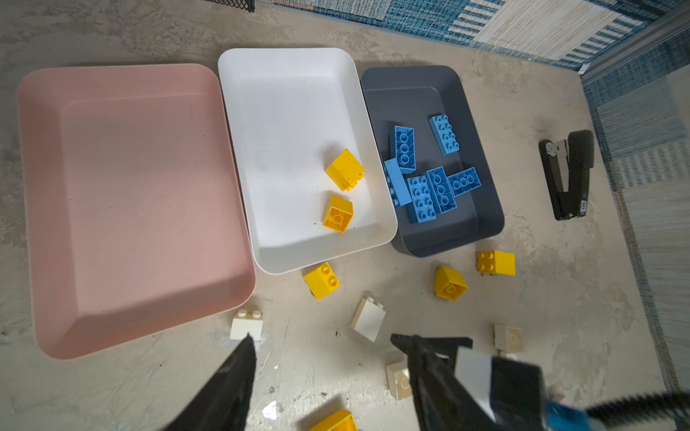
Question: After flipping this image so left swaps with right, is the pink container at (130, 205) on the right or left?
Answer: Right.

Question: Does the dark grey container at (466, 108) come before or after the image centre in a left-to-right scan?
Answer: After.

